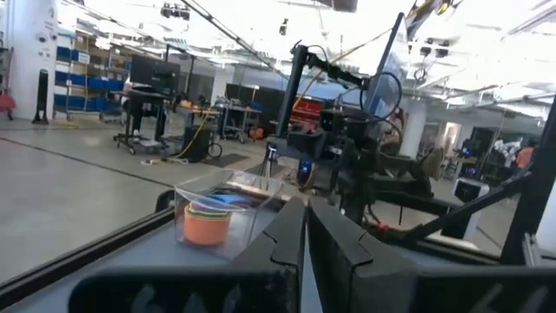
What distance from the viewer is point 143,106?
4.439 metres

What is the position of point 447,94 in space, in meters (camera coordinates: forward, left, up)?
(5.010, -3.004, 1.162)

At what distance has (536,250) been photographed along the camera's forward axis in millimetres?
586

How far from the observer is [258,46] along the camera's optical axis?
5474 millimetres

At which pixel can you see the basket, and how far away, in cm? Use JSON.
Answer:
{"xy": [187, 196], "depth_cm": 46.0}

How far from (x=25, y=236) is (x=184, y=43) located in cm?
466.4

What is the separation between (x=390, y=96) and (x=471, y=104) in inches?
191.03

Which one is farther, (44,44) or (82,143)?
(44,44)

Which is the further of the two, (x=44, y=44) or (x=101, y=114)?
(x=101, y=114)

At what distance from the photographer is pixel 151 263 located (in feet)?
1.382

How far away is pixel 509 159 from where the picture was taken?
503.5 cm

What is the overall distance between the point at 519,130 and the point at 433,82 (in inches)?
70.22

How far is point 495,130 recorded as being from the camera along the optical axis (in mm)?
5012

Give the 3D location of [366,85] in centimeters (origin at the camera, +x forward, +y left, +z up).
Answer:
(121.6, -37.1, 31.8)

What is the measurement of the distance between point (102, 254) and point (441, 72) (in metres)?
5.804

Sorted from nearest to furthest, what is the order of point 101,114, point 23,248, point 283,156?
point 283,156, point 23,248, point 101,114

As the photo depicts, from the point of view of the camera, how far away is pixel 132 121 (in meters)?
4.401

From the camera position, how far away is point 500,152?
504.7 centimetres
